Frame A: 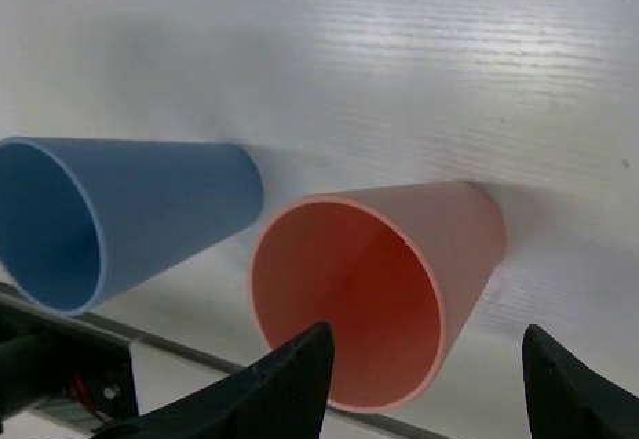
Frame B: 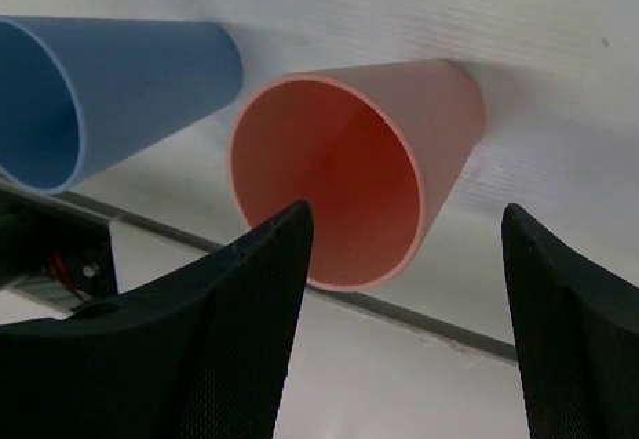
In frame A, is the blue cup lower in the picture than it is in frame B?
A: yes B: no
A
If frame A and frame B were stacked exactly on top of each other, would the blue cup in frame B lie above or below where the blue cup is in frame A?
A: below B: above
B
